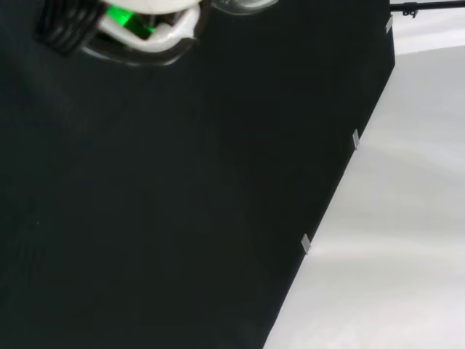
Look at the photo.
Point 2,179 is 0.0 centimeters above the table.
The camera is 31.6 centimeters above the table.
